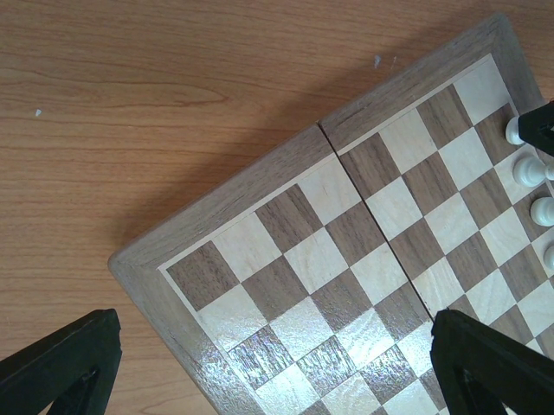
The small cream-white turned rook @ 530,170: offset from the fingertips, in the hand frame? (in millimeters) Tell me briefly. Answer: It needs 165 mm right, 3 mm up and 137 mm forward.
Sideways move to line up with the board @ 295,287, please. (in millimeters) Tell me briefly. Answer: Looks like 12 mm right.
What advance is still needed to bring the fingertips level with the board? (in millimeters) Tell me briefly. Answer: 92 mm or so.
